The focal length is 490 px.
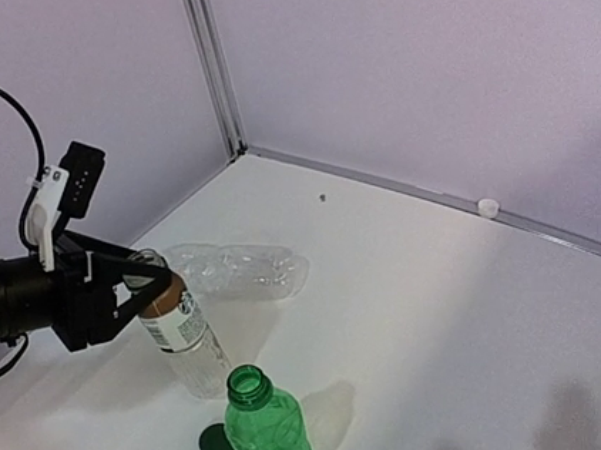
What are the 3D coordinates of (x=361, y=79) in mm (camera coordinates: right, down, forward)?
(91, -213, 690)

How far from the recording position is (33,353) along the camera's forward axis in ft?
1.858

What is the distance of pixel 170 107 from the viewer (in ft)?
2.610

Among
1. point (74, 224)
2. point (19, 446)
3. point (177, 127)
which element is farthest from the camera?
point (177, 127)

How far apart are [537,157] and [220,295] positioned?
453 millimetres

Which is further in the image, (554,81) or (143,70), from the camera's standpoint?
(143,70)

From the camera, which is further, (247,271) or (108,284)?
(247,271)

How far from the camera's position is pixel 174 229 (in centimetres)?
73.1

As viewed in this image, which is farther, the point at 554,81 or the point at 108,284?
the point at 554,81

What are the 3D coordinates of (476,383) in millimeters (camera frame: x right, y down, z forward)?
(182, 156, 453)

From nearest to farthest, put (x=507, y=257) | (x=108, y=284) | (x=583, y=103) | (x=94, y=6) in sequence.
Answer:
(x=108, y=284) → (x=583, y=103) → (x=507, y=257) → (x=94, y=6)

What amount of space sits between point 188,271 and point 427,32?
0.447 meters

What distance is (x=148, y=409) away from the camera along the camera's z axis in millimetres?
482

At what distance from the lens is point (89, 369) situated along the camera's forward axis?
534mm

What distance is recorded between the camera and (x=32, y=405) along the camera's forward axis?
0.499 m

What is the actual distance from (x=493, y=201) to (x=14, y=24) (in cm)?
70.4

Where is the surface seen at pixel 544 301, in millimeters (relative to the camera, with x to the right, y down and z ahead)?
(288, 82, 518)

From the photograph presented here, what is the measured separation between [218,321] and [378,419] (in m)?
0.230

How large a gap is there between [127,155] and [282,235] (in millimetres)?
293

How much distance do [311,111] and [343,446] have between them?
53.5cm

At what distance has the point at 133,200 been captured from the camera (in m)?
0.783

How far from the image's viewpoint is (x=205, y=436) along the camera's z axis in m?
0.441

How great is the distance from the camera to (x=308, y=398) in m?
0.470
